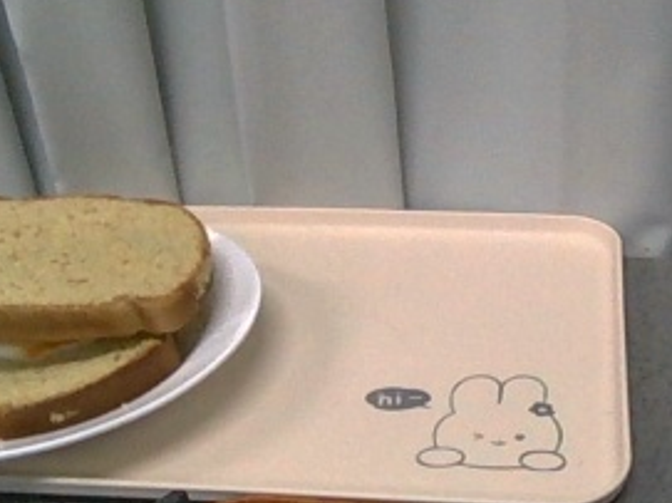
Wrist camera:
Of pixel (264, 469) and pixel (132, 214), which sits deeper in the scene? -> Pixel (132, 214).
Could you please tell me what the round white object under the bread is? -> It is a plate.
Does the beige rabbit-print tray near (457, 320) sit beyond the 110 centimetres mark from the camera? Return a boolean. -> False
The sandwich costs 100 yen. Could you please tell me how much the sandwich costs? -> 100 yen.
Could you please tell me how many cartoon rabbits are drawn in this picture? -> There is one cartoon rabbit.
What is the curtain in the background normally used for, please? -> Blocking light and giving privacy.
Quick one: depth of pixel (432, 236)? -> 63.3 centimetres.
